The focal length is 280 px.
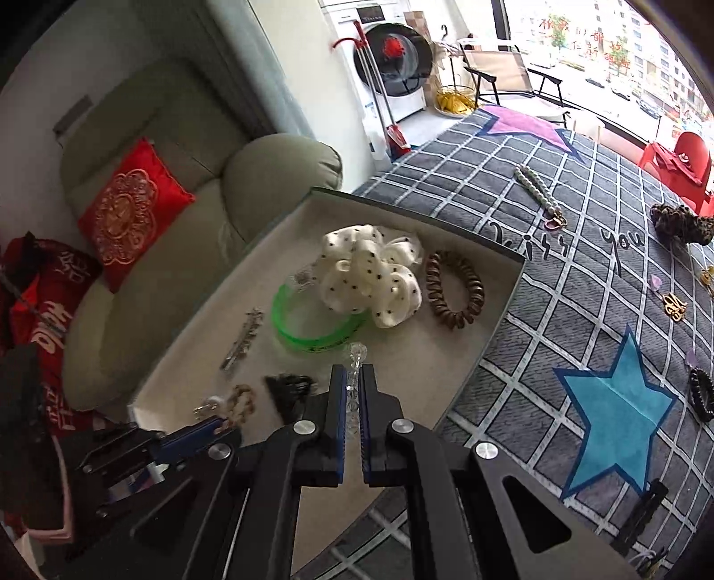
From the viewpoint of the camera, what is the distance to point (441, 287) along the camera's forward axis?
0.18 metres

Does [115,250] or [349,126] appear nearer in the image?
[115,250]

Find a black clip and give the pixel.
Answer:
(643, 513)

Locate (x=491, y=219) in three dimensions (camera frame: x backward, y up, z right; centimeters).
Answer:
(-21.4, 7.7, 12.8)

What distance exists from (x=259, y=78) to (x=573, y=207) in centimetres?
81.8

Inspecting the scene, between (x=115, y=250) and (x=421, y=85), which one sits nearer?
(x=115, y=250)

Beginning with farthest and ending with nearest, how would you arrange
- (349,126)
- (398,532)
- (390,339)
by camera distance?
(349,126) → (390,339) → (398,532)

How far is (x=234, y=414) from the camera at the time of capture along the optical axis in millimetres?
182

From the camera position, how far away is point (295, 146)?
0.49 m

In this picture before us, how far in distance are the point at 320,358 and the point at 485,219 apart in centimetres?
18.5

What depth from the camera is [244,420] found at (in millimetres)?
182

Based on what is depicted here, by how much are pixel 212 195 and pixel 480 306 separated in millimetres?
723

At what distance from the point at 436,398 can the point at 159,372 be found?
0.783 feet

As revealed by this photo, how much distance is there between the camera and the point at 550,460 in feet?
0.37

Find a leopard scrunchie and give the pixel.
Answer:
(683, 223)

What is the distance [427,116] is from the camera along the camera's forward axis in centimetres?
146.4

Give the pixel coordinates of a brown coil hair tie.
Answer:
[455, 290]

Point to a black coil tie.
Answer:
(703, 395)

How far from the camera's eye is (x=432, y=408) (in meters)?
0.15

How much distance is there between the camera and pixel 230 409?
0.606 ft

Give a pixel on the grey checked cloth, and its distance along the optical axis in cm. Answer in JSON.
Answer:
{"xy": [558, 312], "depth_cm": 15.8}

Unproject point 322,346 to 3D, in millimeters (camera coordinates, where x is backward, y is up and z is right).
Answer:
(-188, -29, -18)

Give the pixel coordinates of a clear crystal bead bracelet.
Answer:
(357,357)
